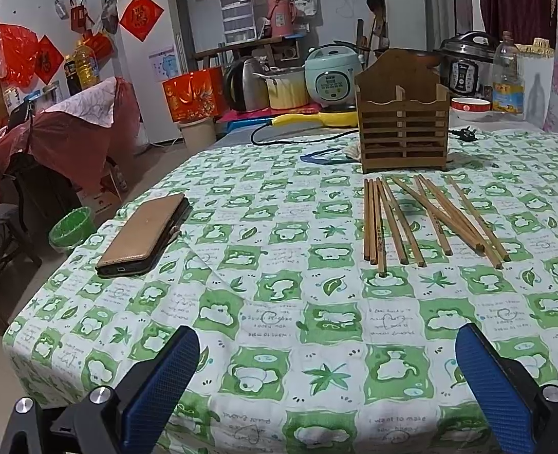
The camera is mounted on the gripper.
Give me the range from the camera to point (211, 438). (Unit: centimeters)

It's roughly 17.7 centimeters from the lens.

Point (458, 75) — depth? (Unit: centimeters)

The depth is 87.5 centimeters.

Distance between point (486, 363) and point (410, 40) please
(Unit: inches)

It comes to 101.8 inches.

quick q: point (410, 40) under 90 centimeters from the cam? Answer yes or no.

no

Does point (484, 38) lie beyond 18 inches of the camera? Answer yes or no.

yes

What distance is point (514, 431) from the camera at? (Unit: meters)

Roughly 0.052 meters.

